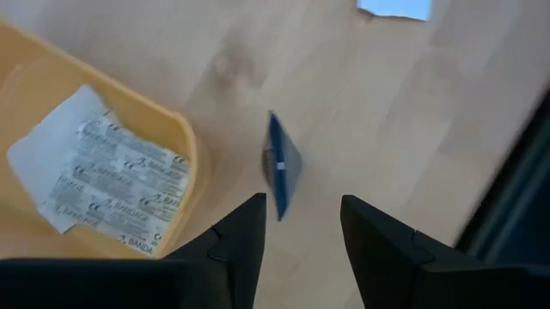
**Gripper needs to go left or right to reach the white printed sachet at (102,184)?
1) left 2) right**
1

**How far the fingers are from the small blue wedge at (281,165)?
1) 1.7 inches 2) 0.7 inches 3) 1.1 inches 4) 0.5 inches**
3

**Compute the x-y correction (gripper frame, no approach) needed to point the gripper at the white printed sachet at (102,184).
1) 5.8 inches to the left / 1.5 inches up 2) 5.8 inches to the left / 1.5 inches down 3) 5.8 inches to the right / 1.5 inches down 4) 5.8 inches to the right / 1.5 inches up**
2

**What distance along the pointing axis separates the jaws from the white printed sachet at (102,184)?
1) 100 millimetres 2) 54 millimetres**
1

